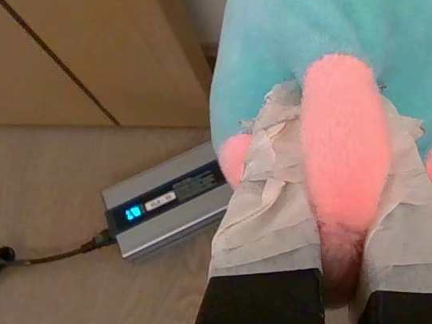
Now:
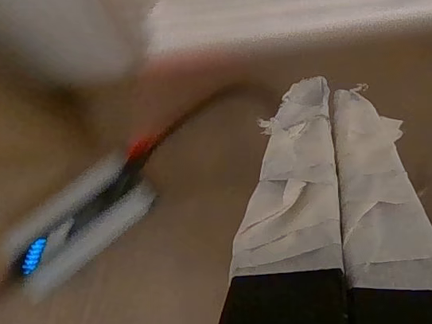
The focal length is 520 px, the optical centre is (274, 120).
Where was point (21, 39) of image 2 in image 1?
out of view
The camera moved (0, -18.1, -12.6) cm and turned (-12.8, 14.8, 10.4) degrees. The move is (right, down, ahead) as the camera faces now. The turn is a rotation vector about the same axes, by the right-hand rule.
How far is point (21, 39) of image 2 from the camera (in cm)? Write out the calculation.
Same point in image 1: out of view, so can't triangulate
Estimated depth ≈ 61.1 cm
